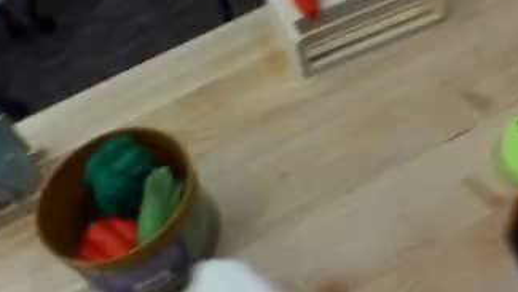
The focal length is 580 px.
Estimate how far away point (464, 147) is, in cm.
56.9
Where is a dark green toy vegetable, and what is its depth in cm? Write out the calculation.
Location: (121, 173)
Edges: (99, 210), (133, 138)
Apparent size = sqrt((133 - 99)^2 + (210 - 138)^2) = 80 px
Actual size ≈ 7.0 cm
Depth = focal length * actual size / apparent size = 580 * 7.0 / 80 = 50.8 cm
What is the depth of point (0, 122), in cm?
62.5
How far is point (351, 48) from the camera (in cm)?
66.2
